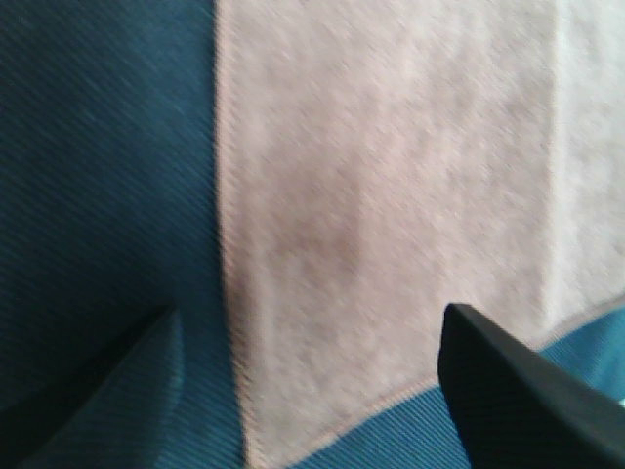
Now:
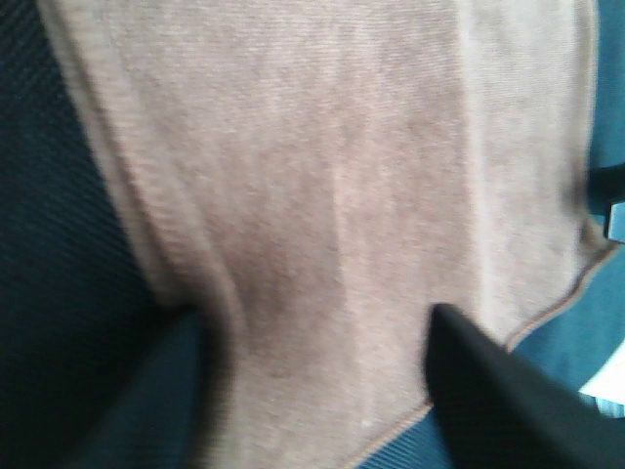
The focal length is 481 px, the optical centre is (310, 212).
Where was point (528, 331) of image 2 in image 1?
[593, 316]
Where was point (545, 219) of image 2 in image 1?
[614, 219]
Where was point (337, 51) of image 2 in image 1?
[460, 33]
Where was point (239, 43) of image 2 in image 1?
[393, 16]
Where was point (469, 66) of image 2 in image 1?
[562, 66]
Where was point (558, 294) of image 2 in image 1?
[617, 290]
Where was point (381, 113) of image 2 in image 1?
[487, 92]
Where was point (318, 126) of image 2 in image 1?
[438, 92]
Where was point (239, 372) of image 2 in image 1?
[358, 277]
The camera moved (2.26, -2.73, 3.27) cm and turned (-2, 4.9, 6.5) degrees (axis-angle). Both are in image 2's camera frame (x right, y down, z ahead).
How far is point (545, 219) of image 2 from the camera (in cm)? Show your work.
Same point in image 1: (614, 219)
Lens distortion: small
Without the rotation = (614, 219) rotated by (2, -4.9, -6.5) degrees = (558, 172)
Disparity in y = 172 - 219 = -47 px
Pixels from centre = 172 - 212 = -40 px
Depth = (focal length × move down - pixels from centre × move ahead) / disparity = (481 × (-2.73) - (-40) × 3.27) / (-47) = (-1313.13 - (-130.8)) / (-47) = -1182.33 / (-47) = 25.2 cm
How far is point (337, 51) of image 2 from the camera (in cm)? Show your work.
Same point in image 1: (460, 33)
Lens distortion: small
Without the rotation = (460, 33) rotated by (2, -4.9, -6.5) degrees = (396, 4)
Disparity in x = 396 - 337 = 59 px
Pixels from centre = 396 - 310 = 86 px
Depth = (focal length × move right - pixels from centre × move ahead) / disparity = (481 × 2.26 - 86 × 3.27) / 59 = (1087.06 - 281.22) / 59 = 805.84 / 59 = 13.7 cm
